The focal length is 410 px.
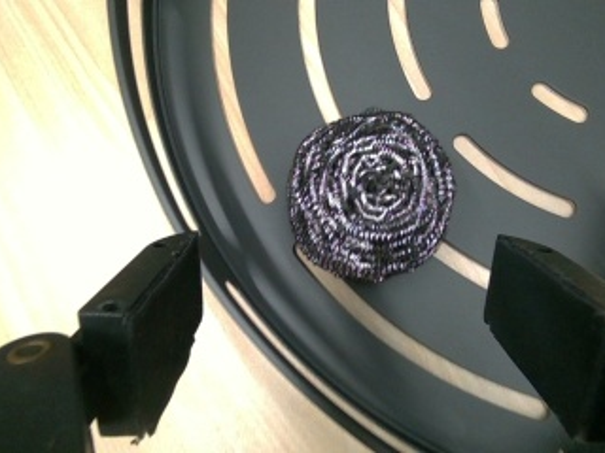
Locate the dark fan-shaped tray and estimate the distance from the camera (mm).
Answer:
(568, 78), 174 mm

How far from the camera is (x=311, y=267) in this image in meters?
0.174

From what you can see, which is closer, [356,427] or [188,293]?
[188,293]

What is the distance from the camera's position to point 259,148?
18.1 cm

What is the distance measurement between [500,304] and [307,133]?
0.113 m

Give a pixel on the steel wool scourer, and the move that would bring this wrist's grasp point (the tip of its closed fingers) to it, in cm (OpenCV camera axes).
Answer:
[371, 195], offset (1.3, -1.7, 2.2)

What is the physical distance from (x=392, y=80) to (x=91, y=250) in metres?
0.152

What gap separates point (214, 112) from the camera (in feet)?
0.601

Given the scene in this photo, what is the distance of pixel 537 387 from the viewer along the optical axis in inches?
3.19

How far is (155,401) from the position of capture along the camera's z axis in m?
0.075

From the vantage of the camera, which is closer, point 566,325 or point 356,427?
point 566,325

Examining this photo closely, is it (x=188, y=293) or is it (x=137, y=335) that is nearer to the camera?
(x=137, y=335)

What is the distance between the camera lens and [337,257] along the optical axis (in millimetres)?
138

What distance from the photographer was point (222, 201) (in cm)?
17.9

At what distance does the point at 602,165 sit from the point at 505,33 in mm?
70

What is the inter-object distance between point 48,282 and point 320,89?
148 mm

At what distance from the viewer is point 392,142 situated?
0.136 meters

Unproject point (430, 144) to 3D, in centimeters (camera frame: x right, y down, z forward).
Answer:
(4.3, -2.8, 13.9)

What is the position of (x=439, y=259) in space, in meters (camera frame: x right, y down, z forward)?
(0.057, 0.014, 0.170)
